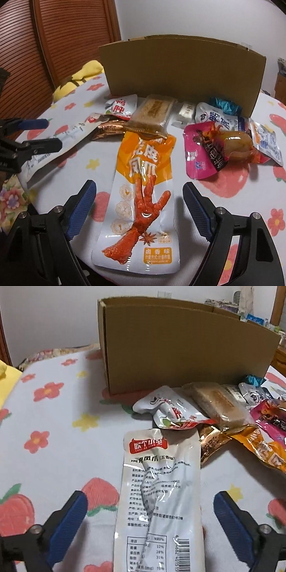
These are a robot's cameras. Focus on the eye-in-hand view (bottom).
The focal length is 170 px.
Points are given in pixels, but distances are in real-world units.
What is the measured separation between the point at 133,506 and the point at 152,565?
0.167 ft

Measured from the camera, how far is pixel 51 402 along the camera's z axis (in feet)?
0.742

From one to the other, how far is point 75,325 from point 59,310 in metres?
0.281

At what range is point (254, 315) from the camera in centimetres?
142.1

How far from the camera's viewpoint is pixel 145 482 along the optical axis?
0.455 ft

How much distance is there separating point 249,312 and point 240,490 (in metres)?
2.272

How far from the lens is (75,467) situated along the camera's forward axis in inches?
6.12

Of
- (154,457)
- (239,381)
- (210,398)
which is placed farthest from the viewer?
(239,381)

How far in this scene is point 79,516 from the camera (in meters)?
0.093

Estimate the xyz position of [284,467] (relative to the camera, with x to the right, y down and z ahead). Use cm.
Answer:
(15.6, 3.9, 13.9)

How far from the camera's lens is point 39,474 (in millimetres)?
146

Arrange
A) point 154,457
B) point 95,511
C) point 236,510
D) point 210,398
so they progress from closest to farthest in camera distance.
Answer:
point 236,510, point 95,511, point 154,457, point 210,398

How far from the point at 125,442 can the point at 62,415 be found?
9.6 cm

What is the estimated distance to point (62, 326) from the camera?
5.106ft

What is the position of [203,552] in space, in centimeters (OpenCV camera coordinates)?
(4.1, 8.4, 9.1)

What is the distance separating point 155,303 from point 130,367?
26.0 centimetres

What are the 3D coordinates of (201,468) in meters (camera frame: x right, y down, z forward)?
(0.057, 0.038, 0.159)

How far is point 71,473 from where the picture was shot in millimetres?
150

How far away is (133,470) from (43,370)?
0.980 feet

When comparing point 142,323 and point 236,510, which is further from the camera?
point 142,323

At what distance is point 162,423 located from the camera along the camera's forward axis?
0.607ft

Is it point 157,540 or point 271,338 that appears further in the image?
point 271,338

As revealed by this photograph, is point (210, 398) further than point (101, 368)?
No
